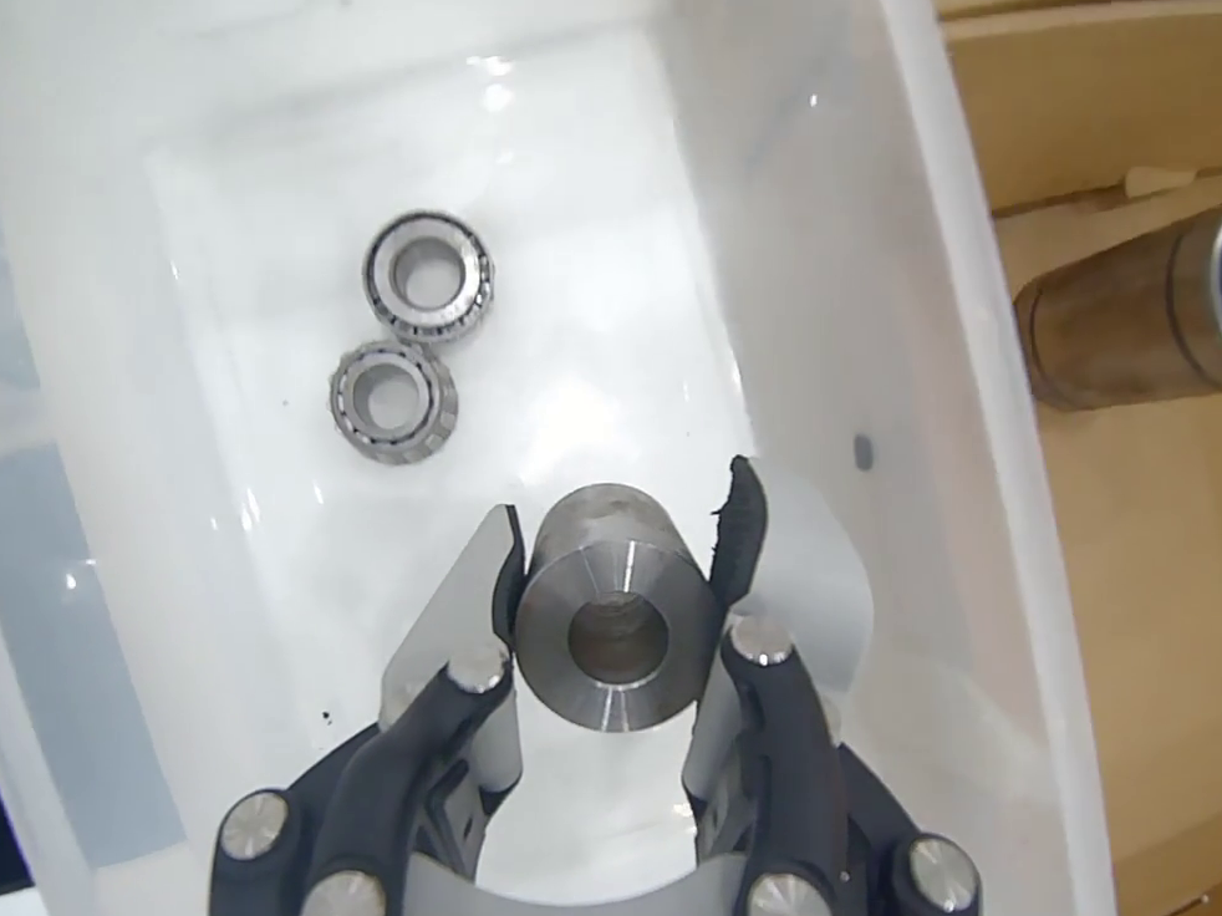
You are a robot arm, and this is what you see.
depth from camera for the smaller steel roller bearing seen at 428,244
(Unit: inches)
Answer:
6.9
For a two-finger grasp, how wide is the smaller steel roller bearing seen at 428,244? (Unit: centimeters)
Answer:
3.8
